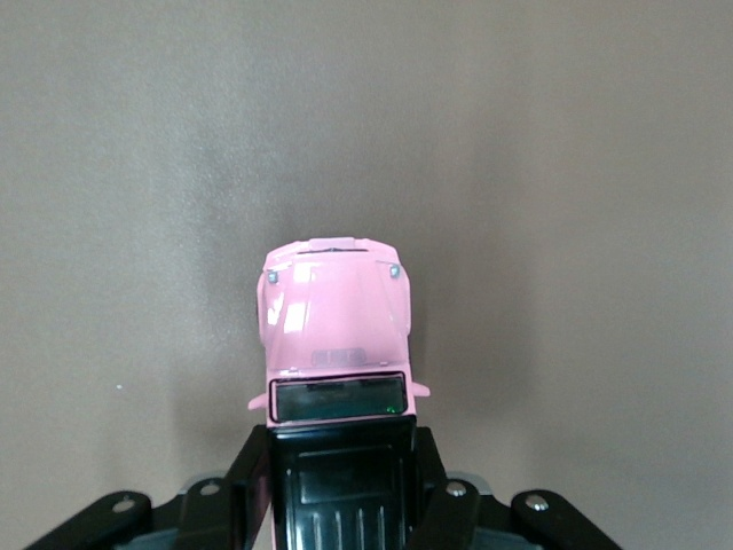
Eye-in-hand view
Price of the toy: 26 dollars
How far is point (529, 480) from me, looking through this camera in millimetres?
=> 191 millimeters.
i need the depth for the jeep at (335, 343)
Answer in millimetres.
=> 144 millimeters.
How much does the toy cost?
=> The toy costs 26 dollars.
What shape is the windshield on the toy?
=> roughly rectangular
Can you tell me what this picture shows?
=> A pink toy car with a black roof is held between the black fingers of a gripper above a plain greyish surface.
